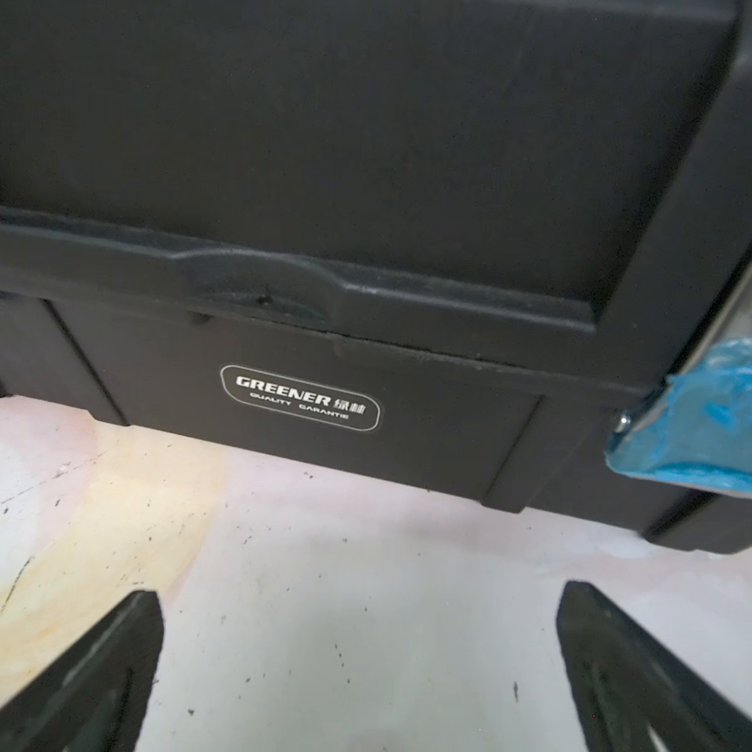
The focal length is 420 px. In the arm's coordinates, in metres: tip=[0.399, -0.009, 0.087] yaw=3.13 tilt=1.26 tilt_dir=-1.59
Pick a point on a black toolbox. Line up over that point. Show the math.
Black toolbox: at (434, 212)
Going straight down, the gripper lands at: (348, 686)
Gap right in the image ≈ 0.014 m
Gap up in the image ≈ 0.060 m
Image right, in the arm's axes = (cos(yaw), sin(yaw)) = (cos(3.13), sin(3.13)) = (-1.000, 0.012)
Image up, in the arm's axes = (-sin(yaw), cos(yaw)) = (-0.012, -1.000)
Move = gap right * image right + gap up * image up = 0.014 * (-1.000, 0.012) + 0.060 * (-0.012, -1.000) = (-0.015, -0.060) m
Target = tip + move = (0.399, -0.009) + (-0.015, -0.060) = (0.384, -0.069) m
Distance to move = sqrt((-0.015)^2 + (-0.060)^2) = 0.062 m
Lined up to begin with (within 0.02 m)? 0.062 >= 0.02, so no
